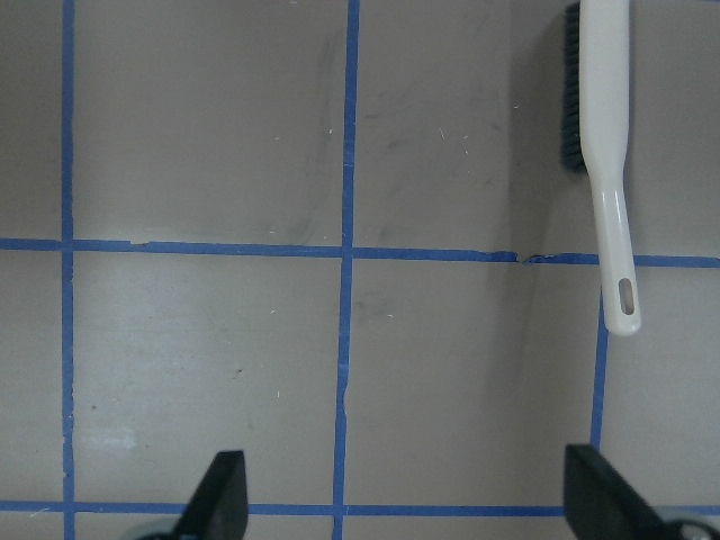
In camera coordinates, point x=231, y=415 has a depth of 0.473 metres.
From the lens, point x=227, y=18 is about 0.447 metres away.
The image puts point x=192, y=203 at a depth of 0.457 metres.
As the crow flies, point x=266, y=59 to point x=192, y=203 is 0.140 metres.
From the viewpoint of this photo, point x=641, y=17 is 0.460 metres away.
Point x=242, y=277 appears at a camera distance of 0.464 metres.
